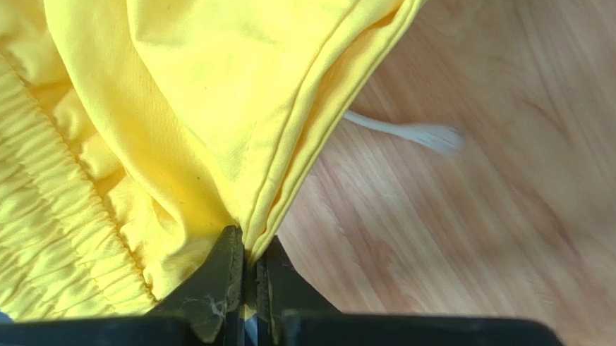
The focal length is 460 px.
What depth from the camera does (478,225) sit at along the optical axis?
263mm

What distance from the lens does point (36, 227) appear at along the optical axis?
0.165m

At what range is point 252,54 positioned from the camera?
0.124 m

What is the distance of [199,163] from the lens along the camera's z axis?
14.9cm

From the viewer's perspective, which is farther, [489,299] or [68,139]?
[489,299]

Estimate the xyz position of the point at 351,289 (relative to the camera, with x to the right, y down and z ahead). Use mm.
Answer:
(27, 76, 299)

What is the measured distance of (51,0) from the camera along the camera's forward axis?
5.58 inches

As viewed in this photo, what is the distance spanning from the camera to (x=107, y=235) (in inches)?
6.71

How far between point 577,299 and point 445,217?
78 mm

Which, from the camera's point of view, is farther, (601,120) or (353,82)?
(601,120)

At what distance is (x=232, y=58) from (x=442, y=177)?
170 millimetres

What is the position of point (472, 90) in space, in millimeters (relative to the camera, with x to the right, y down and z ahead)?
(84, -43, 249)

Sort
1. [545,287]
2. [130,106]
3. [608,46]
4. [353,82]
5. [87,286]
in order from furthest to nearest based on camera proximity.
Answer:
[545,287]
[608,46]
[87,286]
[130,106]
[353,82]

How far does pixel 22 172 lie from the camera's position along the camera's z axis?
16.4 cm

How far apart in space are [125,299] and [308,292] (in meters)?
0.109

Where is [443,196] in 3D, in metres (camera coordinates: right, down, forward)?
(0.075, 0.014, 0.266)

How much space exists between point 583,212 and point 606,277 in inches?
1.45

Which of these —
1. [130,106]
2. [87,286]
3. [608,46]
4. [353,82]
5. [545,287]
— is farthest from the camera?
[545,287]

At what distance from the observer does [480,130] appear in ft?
0.826

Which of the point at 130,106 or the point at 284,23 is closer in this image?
the point at 284,23

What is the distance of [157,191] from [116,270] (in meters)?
0.048

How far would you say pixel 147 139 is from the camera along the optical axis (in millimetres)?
149

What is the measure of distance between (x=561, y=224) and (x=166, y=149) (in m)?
0.206
